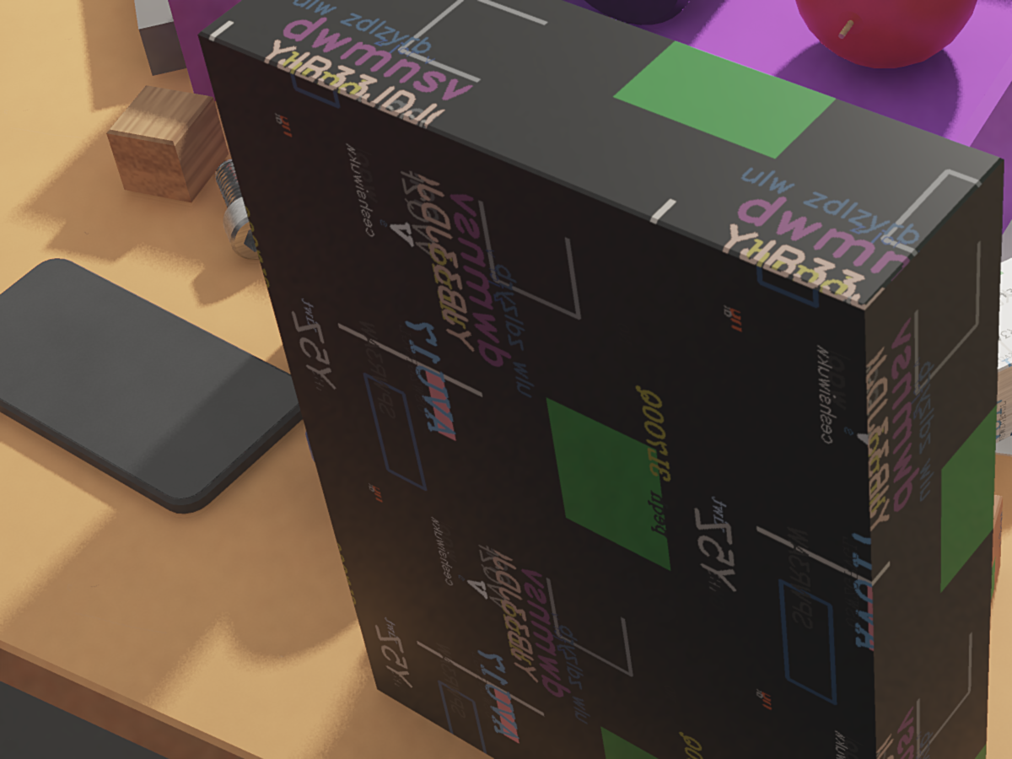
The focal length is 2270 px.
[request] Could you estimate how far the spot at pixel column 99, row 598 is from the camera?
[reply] 33.3 in.
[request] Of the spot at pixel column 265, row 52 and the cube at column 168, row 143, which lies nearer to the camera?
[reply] The spot at pixel column 265, row 52.
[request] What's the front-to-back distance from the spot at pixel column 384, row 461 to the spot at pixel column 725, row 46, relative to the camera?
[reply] 13.6 in.
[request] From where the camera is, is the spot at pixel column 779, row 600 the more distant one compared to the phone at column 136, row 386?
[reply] No.
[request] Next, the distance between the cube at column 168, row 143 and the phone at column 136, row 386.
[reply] 5.0 in.
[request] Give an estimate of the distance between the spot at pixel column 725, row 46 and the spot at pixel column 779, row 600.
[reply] 19.3 in.
